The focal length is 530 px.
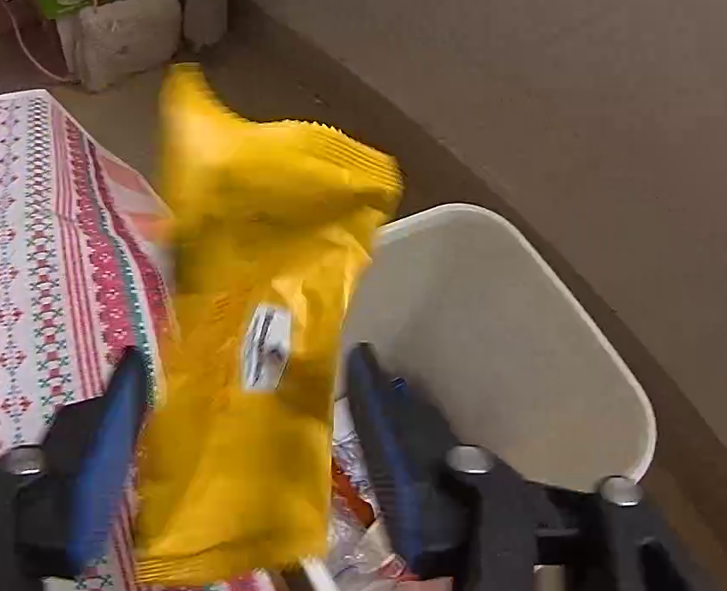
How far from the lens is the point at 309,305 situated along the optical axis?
10.8 cm

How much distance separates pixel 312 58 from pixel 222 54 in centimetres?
20.2

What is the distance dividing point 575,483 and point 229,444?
328 mm

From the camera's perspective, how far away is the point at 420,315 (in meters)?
0.444

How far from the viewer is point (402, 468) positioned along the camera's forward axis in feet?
0.280

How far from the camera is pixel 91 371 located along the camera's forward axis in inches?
10.08

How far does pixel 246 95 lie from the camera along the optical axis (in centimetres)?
83.3

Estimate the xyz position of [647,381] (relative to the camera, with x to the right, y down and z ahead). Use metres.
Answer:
(0.340, 0.108, 0.555)

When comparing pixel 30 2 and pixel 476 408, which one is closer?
pixel 476 408

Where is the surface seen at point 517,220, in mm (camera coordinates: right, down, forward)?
(196, -88, 639)

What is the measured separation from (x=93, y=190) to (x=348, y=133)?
0.524 metres

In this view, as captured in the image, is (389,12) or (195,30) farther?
(195,30)

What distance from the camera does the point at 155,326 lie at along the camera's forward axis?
11.20 inches

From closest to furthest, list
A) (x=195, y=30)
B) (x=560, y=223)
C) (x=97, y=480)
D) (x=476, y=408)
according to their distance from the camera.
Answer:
(x=97, y=480) < (x=476, y=408) < (x=560, y=223) < (x=195, y=30)

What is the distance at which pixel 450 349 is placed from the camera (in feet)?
1.482

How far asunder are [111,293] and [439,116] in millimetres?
514

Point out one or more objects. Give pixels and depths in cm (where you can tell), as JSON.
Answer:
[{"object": "counter", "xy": [19, 212], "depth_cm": 29.5}, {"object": "white trash bin", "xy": [515, 315], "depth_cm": 37.7}, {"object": "yellow snack bag", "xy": [259, 341]}]

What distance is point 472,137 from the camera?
64.0 centimetres
